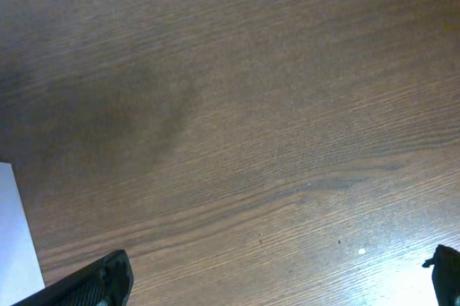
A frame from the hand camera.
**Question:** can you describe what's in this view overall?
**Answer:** it's mostly a brown surface with wood grain running across it, largely empty. part of a plain white object pokes in at the left edge, and dark gripper parts show at the bottom corners. there's a bright patch of glare near the lower right.

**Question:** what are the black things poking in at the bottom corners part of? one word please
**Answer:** gripper

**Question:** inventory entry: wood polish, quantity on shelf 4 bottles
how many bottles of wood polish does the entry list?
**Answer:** 4 bottles

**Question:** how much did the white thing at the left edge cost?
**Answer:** can't tell from the photo

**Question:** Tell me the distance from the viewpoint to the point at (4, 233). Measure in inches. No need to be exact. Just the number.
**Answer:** 9

